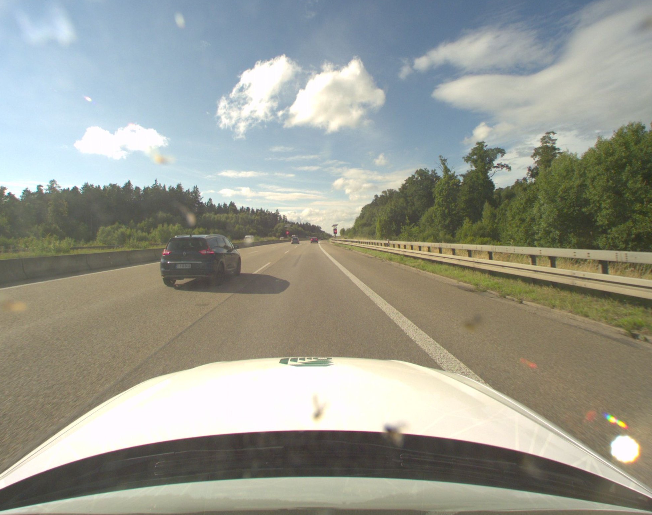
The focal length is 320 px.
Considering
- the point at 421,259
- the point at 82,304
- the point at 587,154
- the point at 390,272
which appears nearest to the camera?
the point at 82,304

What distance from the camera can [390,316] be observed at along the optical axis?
20.6 ft

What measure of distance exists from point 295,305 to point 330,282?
3.55 meters

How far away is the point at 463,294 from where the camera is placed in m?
8.81

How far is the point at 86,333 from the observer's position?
503 centimetres

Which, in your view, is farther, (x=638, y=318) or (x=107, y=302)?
(x=107, y=302)

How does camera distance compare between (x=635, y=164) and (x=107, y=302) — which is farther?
(x=635, y=164)

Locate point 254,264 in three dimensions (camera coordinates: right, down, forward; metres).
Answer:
(-4.18, 0.37, 18.18)

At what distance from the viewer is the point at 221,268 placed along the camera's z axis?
10142 millimetres

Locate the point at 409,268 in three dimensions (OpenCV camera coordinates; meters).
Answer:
(3.88, 0.50, 15.86)

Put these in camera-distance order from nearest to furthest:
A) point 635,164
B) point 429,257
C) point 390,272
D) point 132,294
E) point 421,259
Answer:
point 132,294 < point 390,272 < point 429,257 < point 421,259 < point 635,164

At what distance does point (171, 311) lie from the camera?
21.4 feet

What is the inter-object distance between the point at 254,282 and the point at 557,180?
25586 mm

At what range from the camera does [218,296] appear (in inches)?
329

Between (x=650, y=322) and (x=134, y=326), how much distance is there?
836cm

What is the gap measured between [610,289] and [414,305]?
11.2 ft

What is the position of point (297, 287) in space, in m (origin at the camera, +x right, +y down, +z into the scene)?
(-0.91, 0.88, 9.77)

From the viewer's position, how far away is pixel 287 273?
13.5 metres

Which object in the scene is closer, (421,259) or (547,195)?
(421,259)

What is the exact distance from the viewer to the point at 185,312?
6.50 m

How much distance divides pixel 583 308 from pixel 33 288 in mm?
14305

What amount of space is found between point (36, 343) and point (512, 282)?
10.7 m

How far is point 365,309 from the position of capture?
6.88m
